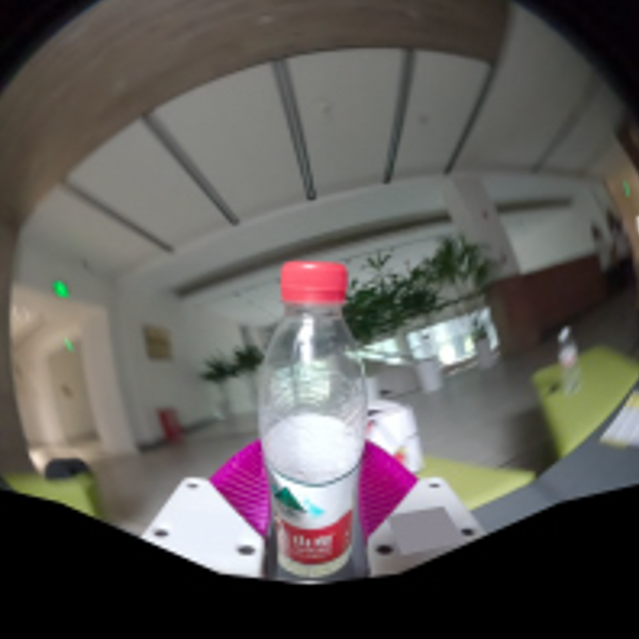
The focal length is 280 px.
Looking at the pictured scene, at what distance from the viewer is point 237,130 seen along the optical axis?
2.270 m

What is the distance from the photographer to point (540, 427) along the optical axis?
1.160 metres

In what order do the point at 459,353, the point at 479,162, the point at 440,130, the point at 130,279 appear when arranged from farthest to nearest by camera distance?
1. the point at 459,353
2. the point at 130,279
3. the point at 479,162
4. the point at 440,130

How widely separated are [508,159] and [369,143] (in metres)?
2.822

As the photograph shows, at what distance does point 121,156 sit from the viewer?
1886mm

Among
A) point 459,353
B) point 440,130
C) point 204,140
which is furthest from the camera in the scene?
point 459,353

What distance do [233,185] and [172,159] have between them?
37.52 inches

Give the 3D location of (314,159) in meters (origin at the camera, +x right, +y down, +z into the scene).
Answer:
(-0.045, -1.976, 3.092)

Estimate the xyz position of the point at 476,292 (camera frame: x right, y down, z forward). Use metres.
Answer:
(2.356, -0.428, 3.772)

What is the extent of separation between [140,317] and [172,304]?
123.8cm

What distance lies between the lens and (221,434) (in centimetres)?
428.2

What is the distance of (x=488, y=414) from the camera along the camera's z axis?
1.779 meters

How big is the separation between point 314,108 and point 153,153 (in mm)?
1685

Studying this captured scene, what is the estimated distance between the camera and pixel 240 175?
3.010 meters

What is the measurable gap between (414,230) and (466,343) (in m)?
2.613

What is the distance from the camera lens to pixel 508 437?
4.163ft

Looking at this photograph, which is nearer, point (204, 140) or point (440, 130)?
point (204, 140)

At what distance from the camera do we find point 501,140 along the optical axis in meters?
2.924

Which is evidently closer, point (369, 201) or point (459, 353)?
point (369, 201)

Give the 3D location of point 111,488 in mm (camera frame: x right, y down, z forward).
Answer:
(-1998, 1622, 1736)

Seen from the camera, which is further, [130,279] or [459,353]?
[459,353]

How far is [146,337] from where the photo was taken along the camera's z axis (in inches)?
183.71

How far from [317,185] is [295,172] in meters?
0.496
